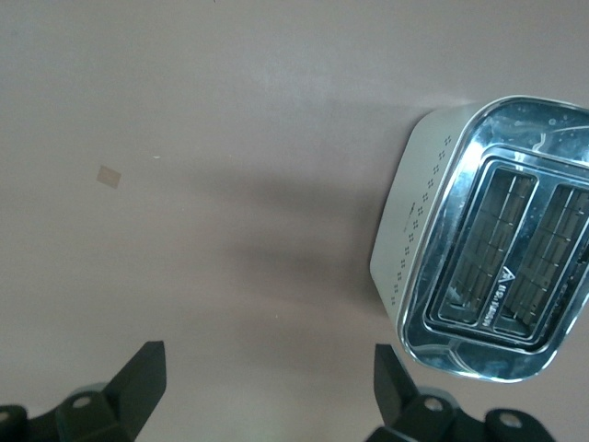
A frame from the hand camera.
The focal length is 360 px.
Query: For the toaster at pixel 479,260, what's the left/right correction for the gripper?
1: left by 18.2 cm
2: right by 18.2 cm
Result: 2
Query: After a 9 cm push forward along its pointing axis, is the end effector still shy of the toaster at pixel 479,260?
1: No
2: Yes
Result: 2
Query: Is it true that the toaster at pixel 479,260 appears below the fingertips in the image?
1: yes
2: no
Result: 2
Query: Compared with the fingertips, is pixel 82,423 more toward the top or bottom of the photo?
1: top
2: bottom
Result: 2
